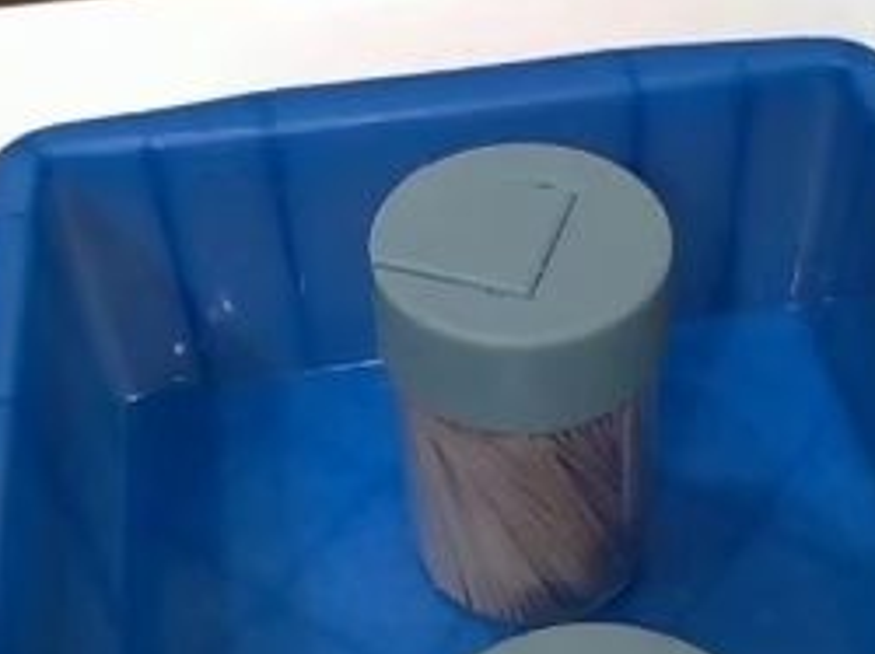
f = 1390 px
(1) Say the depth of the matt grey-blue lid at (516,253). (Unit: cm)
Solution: 21.5 cm
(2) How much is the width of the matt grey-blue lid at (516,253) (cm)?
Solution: 4.4 cm
